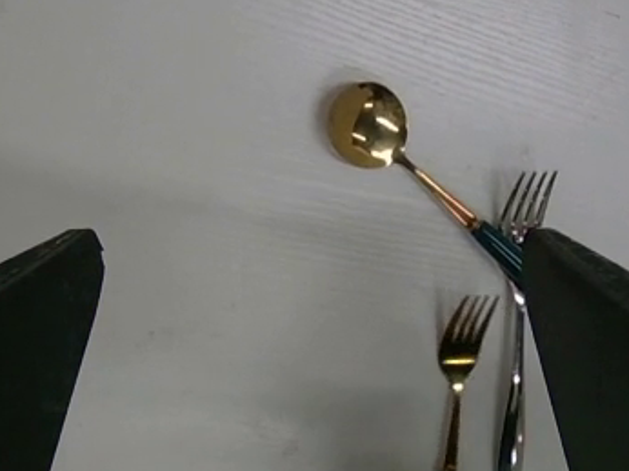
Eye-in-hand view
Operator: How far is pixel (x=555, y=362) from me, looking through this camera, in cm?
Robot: ~13.1 centimetres
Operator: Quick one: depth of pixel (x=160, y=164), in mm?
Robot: ~334 millimetres
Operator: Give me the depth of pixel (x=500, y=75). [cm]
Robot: ~36.0 centimetres
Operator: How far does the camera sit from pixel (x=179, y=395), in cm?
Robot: ~36.1 centimetres
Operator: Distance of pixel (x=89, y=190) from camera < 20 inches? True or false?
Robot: True
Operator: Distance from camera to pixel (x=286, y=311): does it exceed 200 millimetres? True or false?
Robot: True
